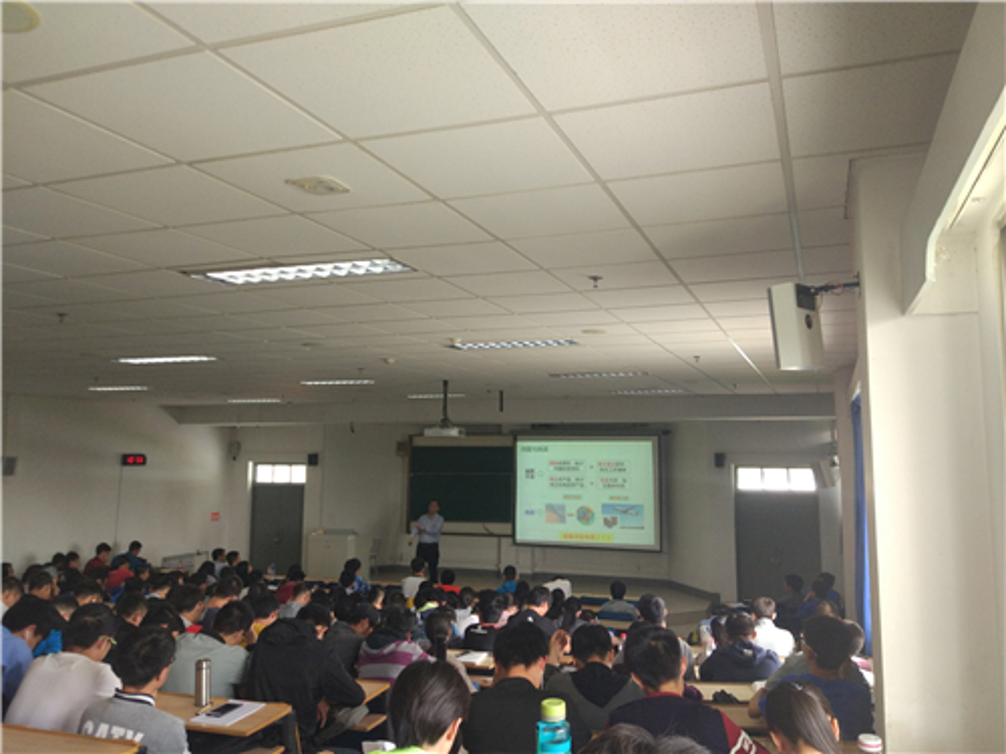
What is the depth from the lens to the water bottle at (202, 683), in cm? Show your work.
Edge pixels: (202, 658), (202, 708)
Actual size across the line of sight ≈ 21.2 cm
Size in pixels = 708 − 658 = 50 px
Focal length ≈ 810 px
Depth = focal length × actual size ÷ size in pixels = 810 × 21.2 ÷ 50 = 343.4 cm
